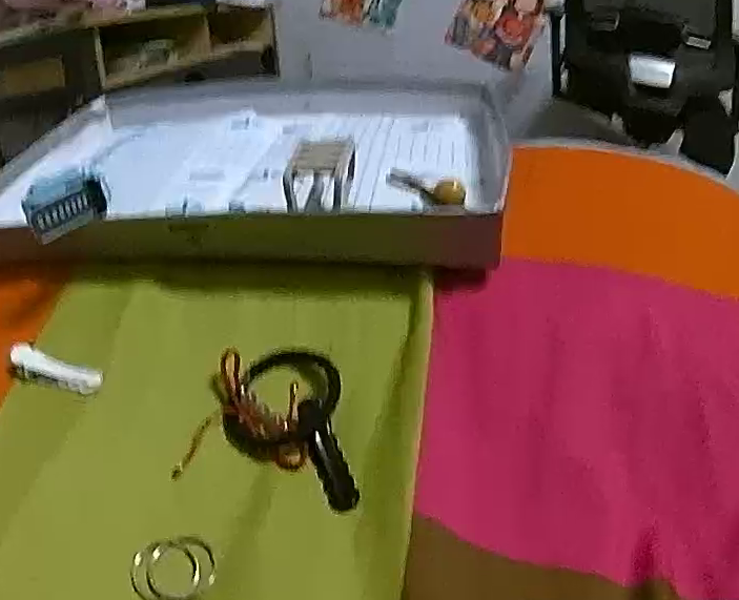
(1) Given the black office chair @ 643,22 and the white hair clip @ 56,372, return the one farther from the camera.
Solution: the black office chair
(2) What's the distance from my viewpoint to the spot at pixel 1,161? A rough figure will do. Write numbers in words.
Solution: one thousand two hundred fifty-one millimetres
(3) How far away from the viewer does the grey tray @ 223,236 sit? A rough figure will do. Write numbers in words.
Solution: three hundred thirty-four millimetres
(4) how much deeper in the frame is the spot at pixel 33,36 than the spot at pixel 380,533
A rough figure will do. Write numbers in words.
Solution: eight hundred twenty-seven millimetres
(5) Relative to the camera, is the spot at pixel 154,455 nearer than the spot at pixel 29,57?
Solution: yes
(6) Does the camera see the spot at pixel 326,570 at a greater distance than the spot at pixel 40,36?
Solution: no
